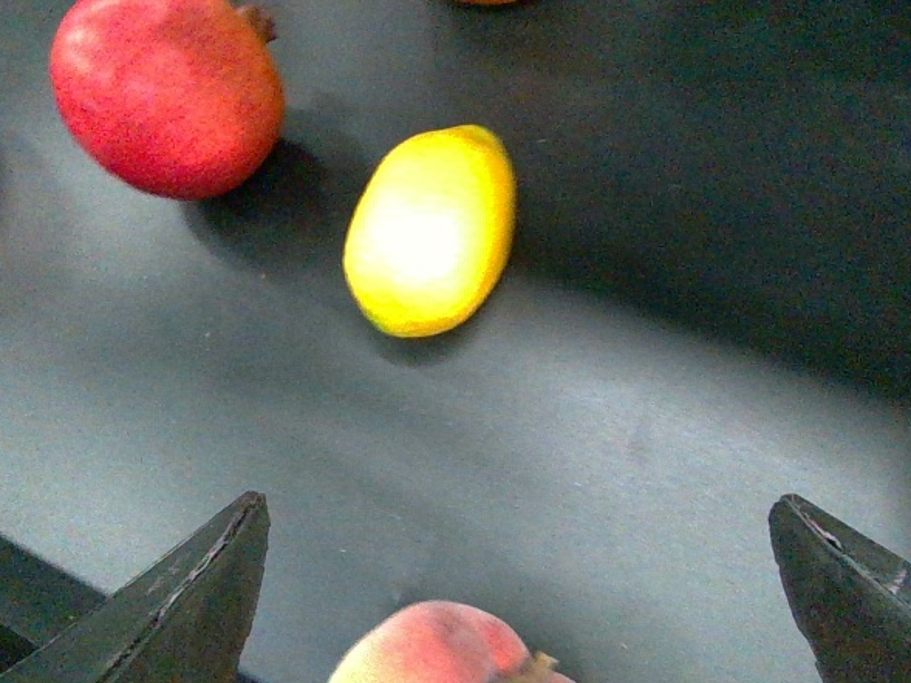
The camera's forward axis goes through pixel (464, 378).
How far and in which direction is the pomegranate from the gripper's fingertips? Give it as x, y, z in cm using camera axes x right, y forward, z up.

-11.1, 11.0, 12.1

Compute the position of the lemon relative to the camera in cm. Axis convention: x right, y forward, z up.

-1.1, 20.2, 4.8

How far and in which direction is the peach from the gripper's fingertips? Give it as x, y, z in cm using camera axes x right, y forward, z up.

-1.0, 5.4, -5.4

